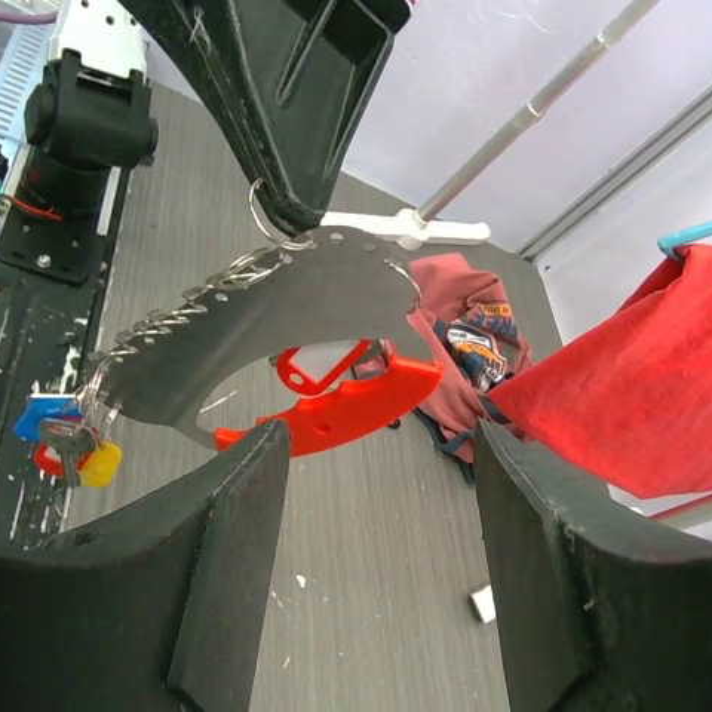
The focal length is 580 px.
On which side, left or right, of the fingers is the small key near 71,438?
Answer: Confirmed: left.
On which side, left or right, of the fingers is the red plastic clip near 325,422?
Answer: Confirmed: left.
